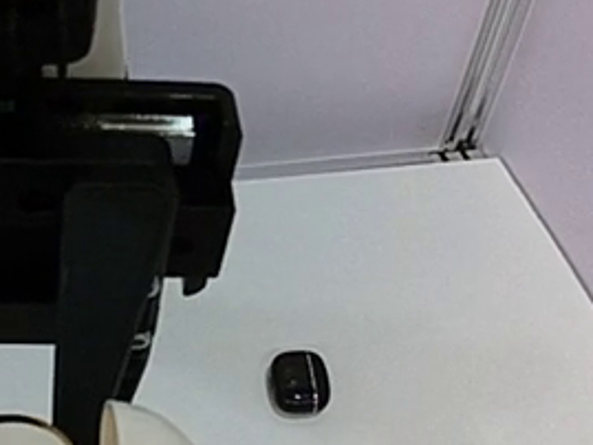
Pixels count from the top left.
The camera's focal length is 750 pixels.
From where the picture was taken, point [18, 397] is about 53.8cm away.
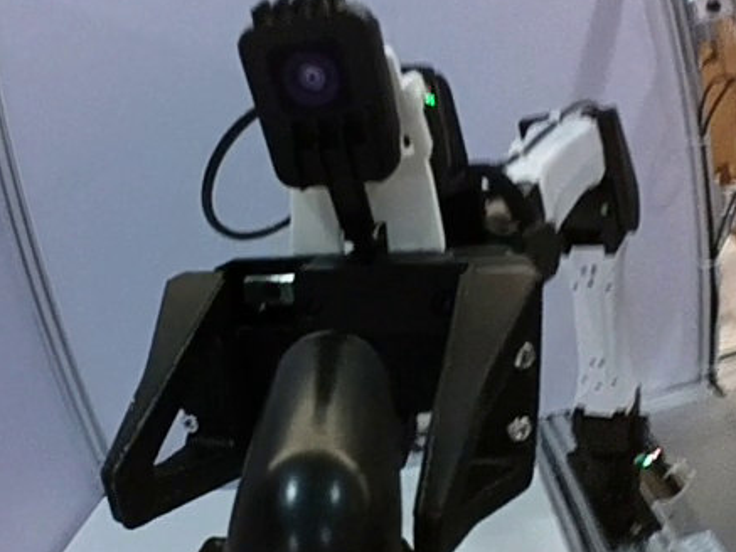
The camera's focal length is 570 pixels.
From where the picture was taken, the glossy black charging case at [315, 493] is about 7.3cm away.
